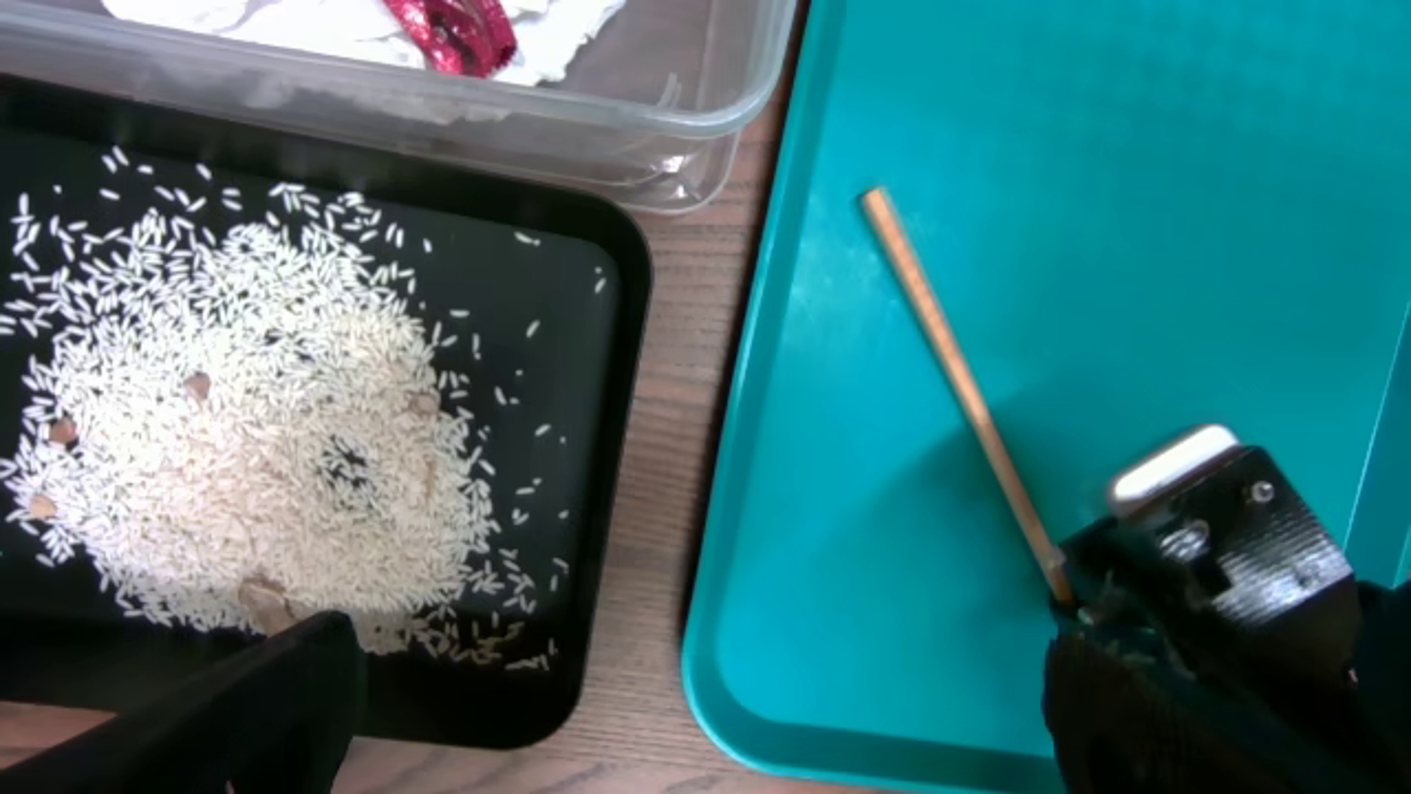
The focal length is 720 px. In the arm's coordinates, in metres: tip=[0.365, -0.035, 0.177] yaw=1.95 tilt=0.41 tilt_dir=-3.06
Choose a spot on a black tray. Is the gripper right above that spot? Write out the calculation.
Black tray: pixel (91, 660)
Going straight down, the gripper lands at: (642, 454)
Offset right in the picture ≈ -0.193 m
Offset up in the picture ≈ -0.072 m
Picture right, in the arm's axes = (cos(yaw), sin(yaw)) = (cos(1.95), sin(1.95)) = (-0.370, 0.929)
Picture up, in the arm's axes = (-sin(yaw), cos(yaw)) = (-0.929, -0.370)
Move = offset right × picture right + offset up × picture up = -0.193 × (-0.370, 0.929) + (-0.072) × (-0.929, -0.370) = (0.138, -0.153) m
Goal = tip + move = (0.365, -0.035) + (0.138, -0.153) = (0.503, -0.188) m
Length of the move = √(0.138² + (-0.153)²) = 0.206 m
Lined up (within 0.02 m)? 0.206 ≥ 0.02, so no
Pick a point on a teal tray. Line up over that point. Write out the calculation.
Teal tray: pixel (1138, 153)
Going straight down, the gripper lands at: (642, 454)
Offset right in the picture ≈ 0.201 m
Offset up in the picture ≈ 0.123 m
Picture right, in the arm's axes = (cos(yaw), sin(yaw)) = (cos(1.95), sin(1.95)) = (-0.370, 0.929)
Picture up, in the arm's axes = (-sin(yaw), cos(yaw)) = (-0.929, -0.370)
Move = offset right × picture right + offset up × picture up = 0.201 × (-0.370, 0.929) + 0.123 × (-0.929, -0.370) = (-0.189, 0.141) m
Goal = tip + move = (0.365, -0.035) + (-0.189, 0.141) = (0.176, 0.106) m
Length of the move = √((-0.189)² + 0.141²) = 0.236 m
Lined up already (within 0.02 m)? 0.236 ≥ 0.02, so no
